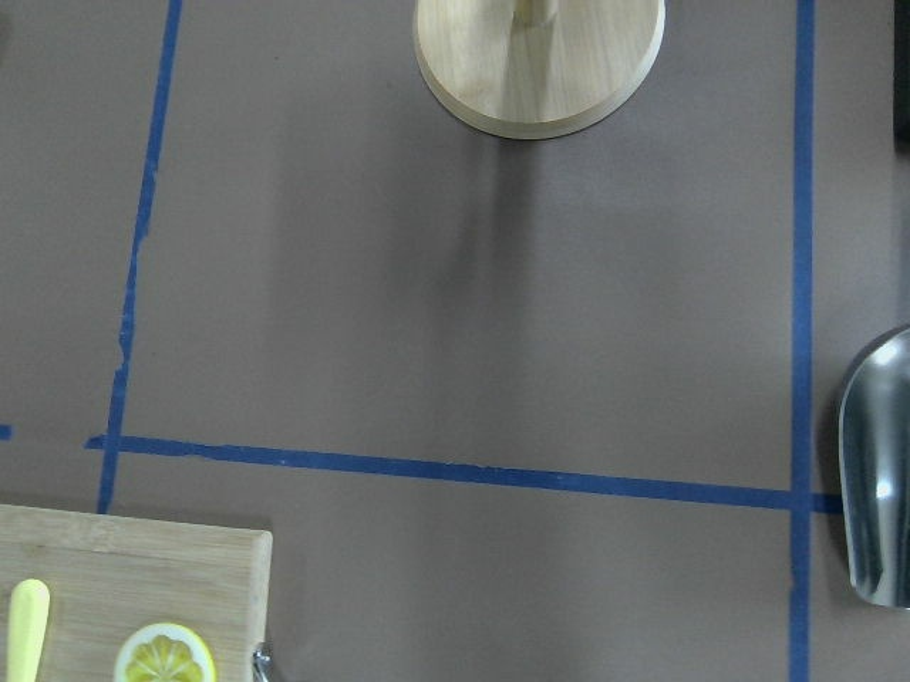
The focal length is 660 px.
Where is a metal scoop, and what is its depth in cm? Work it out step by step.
Location: (875, 483)
Endpoints: (873, 341), (873, 604)
Size in the image = 604 - 341 = 263 px
Actual size ≈ 13.2 cm
Depth = focal length * actual size / size in the image = 660 * 13.2 / 263 = 33.1 cm
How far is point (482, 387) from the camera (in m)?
0.38
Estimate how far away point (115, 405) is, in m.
0.41
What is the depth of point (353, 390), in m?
0.39
